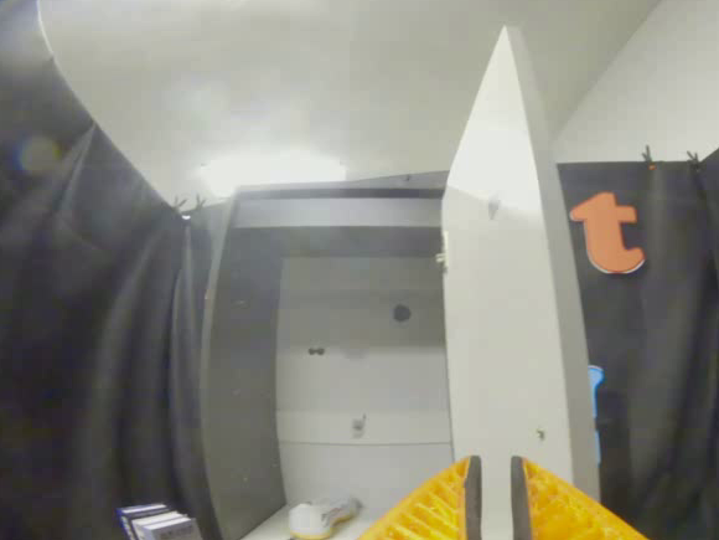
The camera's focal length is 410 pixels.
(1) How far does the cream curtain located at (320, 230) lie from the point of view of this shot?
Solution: I can't tell, because I don't see any cream curtain.
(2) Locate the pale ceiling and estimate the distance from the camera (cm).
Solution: (391, 19), 153.7 cm
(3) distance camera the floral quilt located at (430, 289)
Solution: I can't spot any floral quilt.
